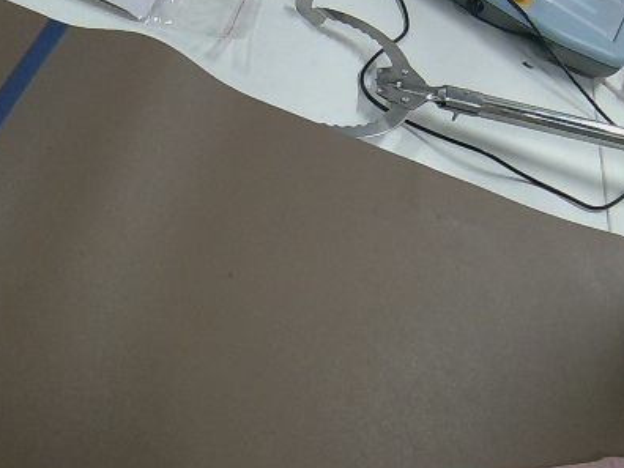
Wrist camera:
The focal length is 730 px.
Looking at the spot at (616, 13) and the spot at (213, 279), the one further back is the spot at (616, 13).
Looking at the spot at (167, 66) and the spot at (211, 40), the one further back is the spot at (211, 40).
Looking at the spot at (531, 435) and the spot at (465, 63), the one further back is the spot at (465, 63).
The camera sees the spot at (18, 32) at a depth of 14 inches.
